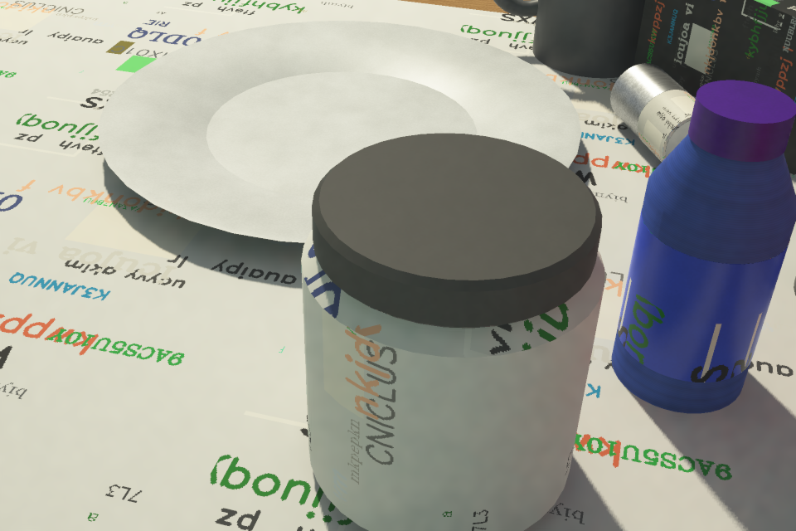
So how far away from us is the bottle located at <708, 251> in this picture?
A) 0.302 m
B) 0.171 m
A

Estimate how far from the lens the plate located at <310, 110> is.
A) 0.981 m
B) 0.516 m
B

The jar located at <448, 331> and the battery located at <652, 107>: which one is nearer to the camera?
A) the jar
B) the battery
A

